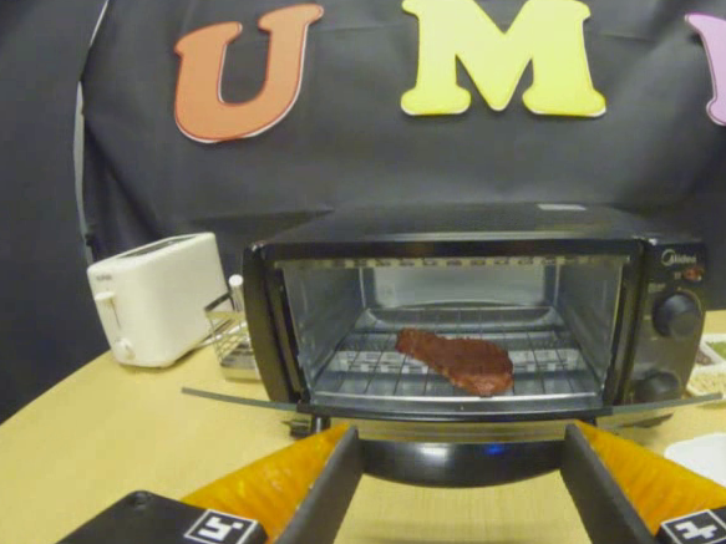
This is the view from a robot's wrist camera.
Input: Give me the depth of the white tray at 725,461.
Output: Around 6.3 inches.
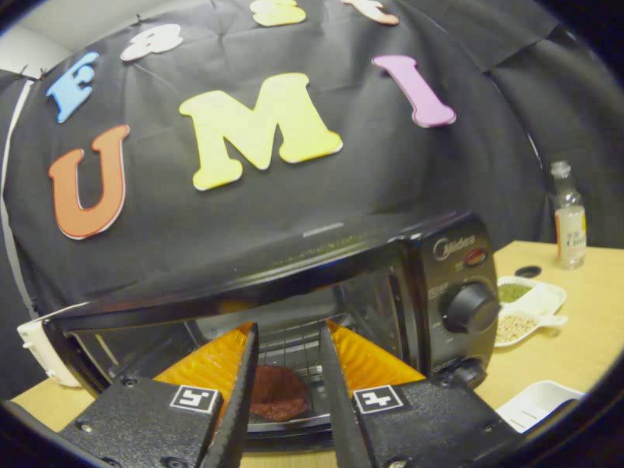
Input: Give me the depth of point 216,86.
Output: Around 19.5 inches.
